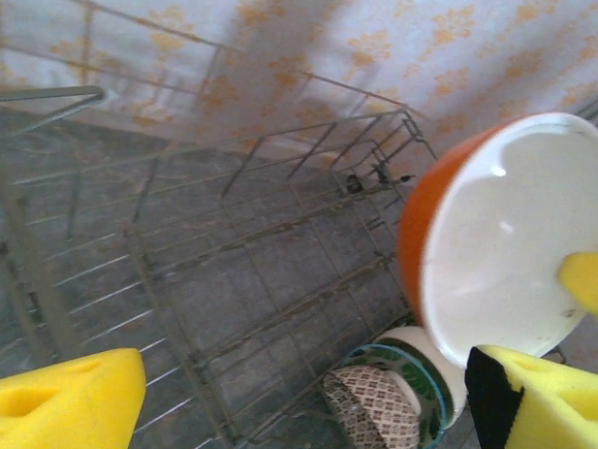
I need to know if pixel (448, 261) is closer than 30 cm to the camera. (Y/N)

Y

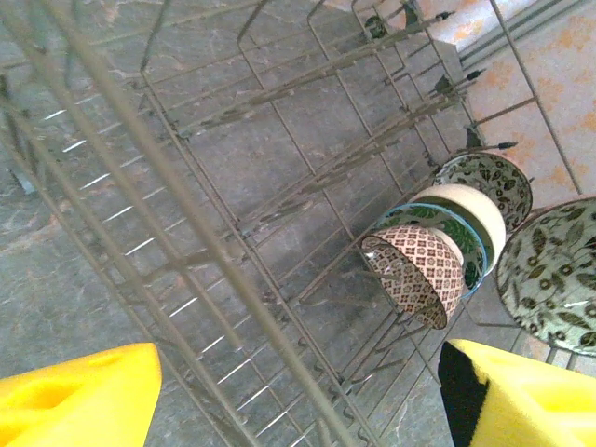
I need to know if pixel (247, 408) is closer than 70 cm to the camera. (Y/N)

Y

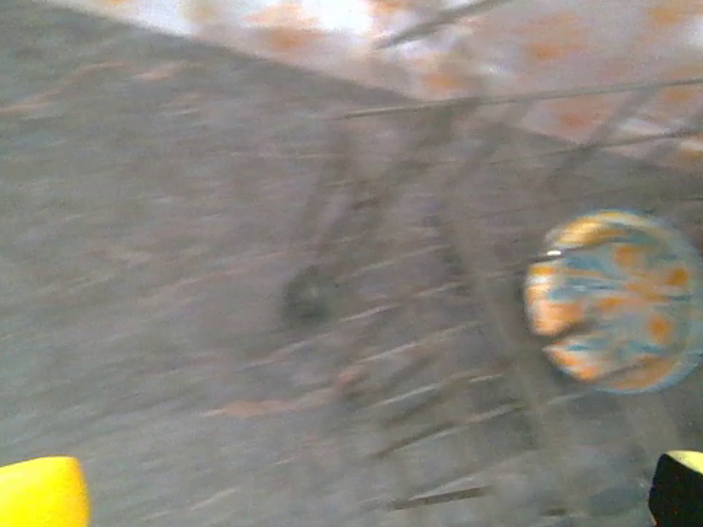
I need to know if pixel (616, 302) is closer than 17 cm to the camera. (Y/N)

N

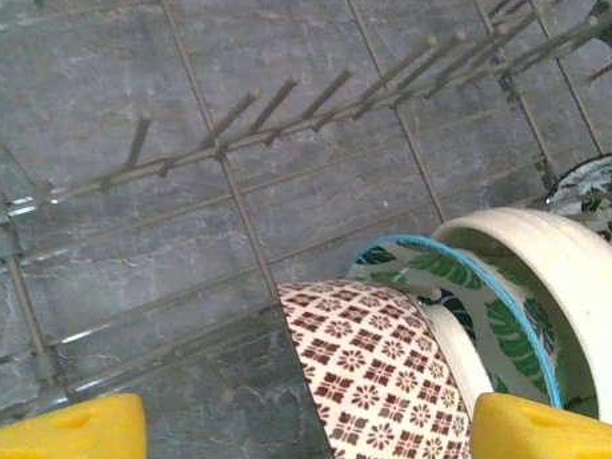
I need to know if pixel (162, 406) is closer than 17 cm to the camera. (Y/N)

N

